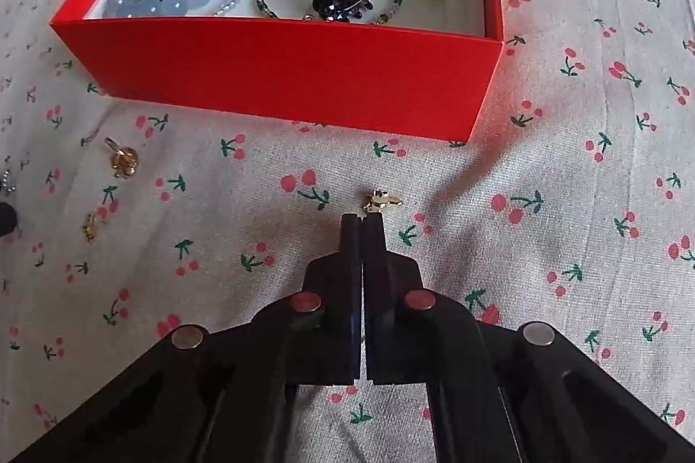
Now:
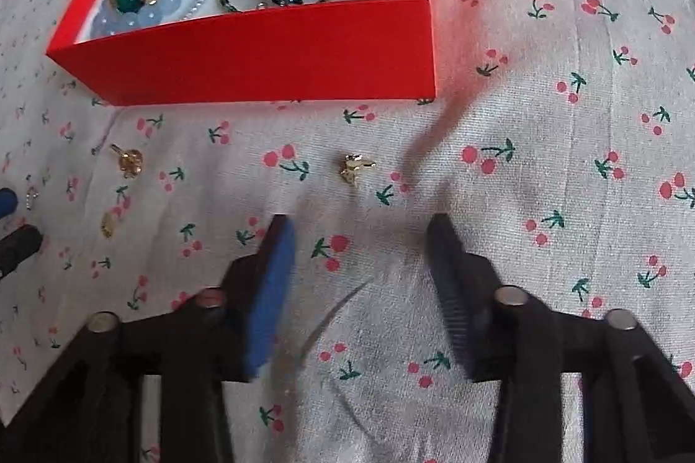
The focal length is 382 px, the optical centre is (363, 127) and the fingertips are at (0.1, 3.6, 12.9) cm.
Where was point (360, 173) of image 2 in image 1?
[385, 210]
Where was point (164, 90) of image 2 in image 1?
[174, 89]
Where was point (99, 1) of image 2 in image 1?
out of view
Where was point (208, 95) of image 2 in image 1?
[224, 103]
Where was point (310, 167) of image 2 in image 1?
[331, 197]
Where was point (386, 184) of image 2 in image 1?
[409, 224]
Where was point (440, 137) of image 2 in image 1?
[472, 182]
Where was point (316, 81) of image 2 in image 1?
[349, 107]
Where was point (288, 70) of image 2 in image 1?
[325, 91]
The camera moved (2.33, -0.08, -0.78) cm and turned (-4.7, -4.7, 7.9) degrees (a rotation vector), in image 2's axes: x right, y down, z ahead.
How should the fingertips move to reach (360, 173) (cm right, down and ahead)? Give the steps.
In image 1: (385, 210)
Lens distortion: small
Corrected for the turn = (385, 210) rotated by (4.7, 4.7, -7.9) degrees = (425, 172)
Disparity in x = 425 - 360 = 65 px
Pixels from centre = 425 - 363 = 62 px
Depth = (focal length · move right - pixels from centre · move ahead) / disparity = (382 · 2.33 - 62 · (-0.78)) / 65 = (890.06 - (-48.36)) / 65 = 938.42 / 65 = 14.4 cm
Right of the camera = (x - centre x) · depth / focal length = (360 - 363) · 14.4 / 382 = -0.1 cm
Down from the camera = (y - centre y) · depth / focal length = (173 - 127) · 14.4 / 382 = 1.7 cm
From the fingertips = (right, down, depth) - fingertips = (-0.1, 1.7, 14.4) - (0.1, 3.6, 12.9) = (-0.2, -1.9, 1.5) cm
Between the fingers? no
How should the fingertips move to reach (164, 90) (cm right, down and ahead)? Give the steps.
In image 1: (174, 89)
Lens distortion: too large to triangulate
Depth by eye ≈ 15.9 cm
Right of the camera ≈ -9.2 cm
Down from the camera ≈ -1.7 cm
From the fingertips = (right, down, depth) - fingertips = (-9.2, -1.7, 15.9) - (0.1, 3.6, 12.9) = (-9.3, -5.3, 3.0) cm
Between the fingers? no
